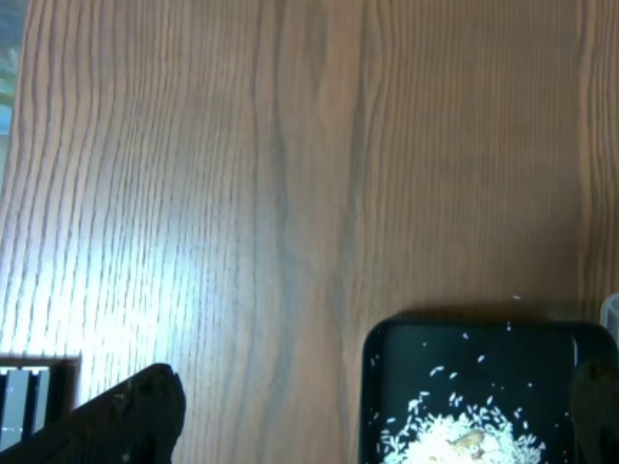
how far sideways is the black tray at 533,353 from the tool tip

12.9 centimeters right.

Determine the axial distance between the fingertips and the black tray at 533,353.

21.7 centimeters.

